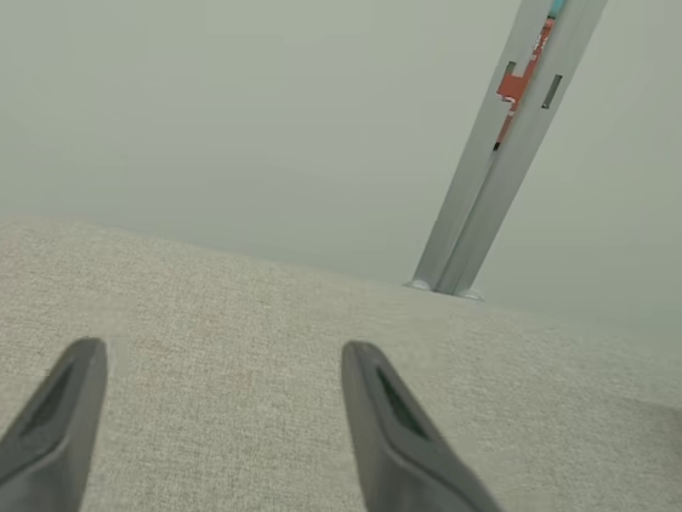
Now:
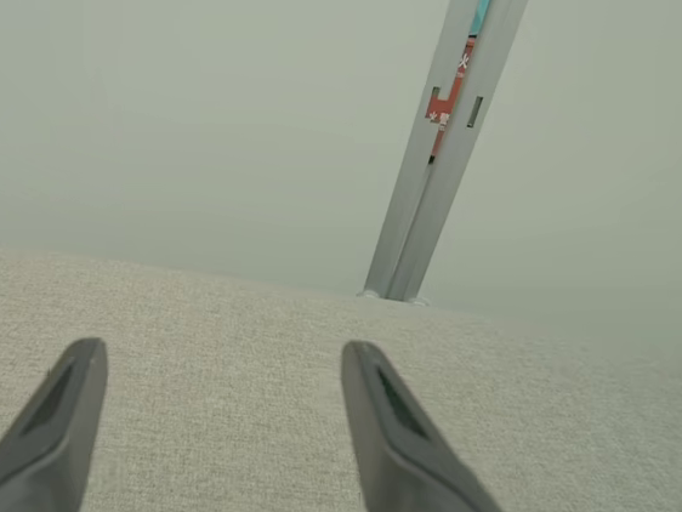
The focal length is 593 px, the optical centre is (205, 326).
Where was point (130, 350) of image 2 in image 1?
[171, 343]
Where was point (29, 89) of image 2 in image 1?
[69, 47]
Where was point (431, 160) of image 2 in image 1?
[496, 147]
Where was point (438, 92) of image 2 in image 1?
[513, 68]
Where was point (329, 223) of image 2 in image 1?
[382, 206]
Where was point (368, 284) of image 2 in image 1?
[420, 268]
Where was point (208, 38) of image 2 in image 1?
out of view
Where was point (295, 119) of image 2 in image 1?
[353, 91]
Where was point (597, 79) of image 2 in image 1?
out of view
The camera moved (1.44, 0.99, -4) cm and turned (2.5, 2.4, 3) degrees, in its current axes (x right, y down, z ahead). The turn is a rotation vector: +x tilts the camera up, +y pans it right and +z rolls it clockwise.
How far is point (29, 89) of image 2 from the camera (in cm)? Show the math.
Match in image 1: (69, 47)
Lens distortion: small
Without the rotation = (69, 47) rotated by (-2.5, -2.4, -3) degrees = (32, 83)
Disparity in y = 83 - 89 = -6 px, too small to triangulate
Depth by eye ≈ 69.5 cm
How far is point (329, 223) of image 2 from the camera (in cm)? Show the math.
Match in image 1: (382, 206)
Lens distortion: small
Without the rotation = (382, 206) rotated by (-2.5, -2.4, -3) degrees = (348, 226)
Disparity in x = 348 - 329 = 19 px
Pixels from centre = 348 - 205 = 143 px
Depth = (focal length × move right - pixels from centre × move ahead) / disparity = (593 × 1.44 - 143 × (-4)) / 19 = (853.92 - (-572)) / 19 = 1425.92 / 19 = 75.0 cm
